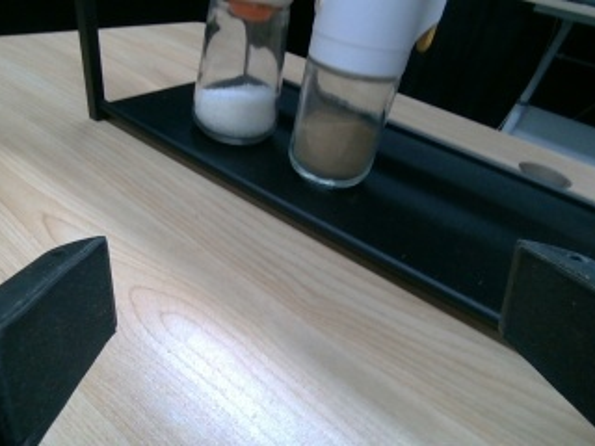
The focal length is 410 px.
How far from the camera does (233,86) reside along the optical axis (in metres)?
0.28

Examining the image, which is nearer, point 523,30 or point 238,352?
point 238,352

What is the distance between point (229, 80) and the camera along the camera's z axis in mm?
276

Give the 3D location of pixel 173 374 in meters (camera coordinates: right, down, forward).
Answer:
(-0.050, 0.061, 0.159)

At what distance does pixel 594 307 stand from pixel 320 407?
116 mm

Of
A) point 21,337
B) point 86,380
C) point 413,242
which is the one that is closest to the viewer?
point 21,337

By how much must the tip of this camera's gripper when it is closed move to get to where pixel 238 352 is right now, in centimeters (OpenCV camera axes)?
(-2.7, 5.0, 6.2)

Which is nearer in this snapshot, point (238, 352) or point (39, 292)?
point (39, 292)

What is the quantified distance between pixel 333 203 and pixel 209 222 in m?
0.08

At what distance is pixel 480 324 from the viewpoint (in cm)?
22.1

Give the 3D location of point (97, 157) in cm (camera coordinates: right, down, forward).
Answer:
(-14.0, -4.6, 27.4)

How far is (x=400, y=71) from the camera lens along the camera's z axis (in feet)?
0.79

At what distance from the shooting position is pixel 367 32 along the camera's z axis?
0.22 m

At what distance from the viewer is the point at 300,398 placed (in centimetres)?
16.4

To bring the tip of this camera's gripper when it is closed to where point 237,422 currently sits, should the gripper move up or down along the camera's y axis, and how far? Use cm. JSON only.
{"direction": "down", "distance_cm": 6.8}

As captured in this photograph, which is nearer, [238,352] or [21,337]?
[21,337]

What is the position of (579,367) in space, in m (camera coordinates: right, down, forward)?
(0.051, 0.026, 0.076)

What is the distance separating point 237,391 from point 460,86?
80.20 inches

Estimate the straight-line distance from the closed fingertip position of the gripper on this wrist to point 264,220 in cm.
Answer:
14.5

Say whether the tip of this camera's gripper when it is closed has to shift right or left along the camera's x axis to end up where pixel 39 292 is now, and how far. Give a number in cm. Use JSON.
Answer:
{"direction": "left", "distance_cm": 4.3}

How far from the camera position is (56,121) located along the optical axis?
30.1 centimetres

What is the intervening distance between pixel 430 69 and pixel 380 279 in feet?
6.46

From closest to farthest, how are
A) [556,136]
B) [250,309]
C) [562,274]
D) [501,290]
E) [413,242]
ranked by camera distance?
[562,274]
[250,309]
[501,290]
[413,242]
[556,136]

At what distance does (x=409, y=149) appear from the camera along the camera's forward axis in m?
0.36

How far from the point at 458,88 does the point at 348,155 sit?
1.89 m

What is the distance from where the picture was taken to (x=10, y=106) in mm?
305

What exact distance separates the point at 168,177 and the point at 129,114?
7.1cm
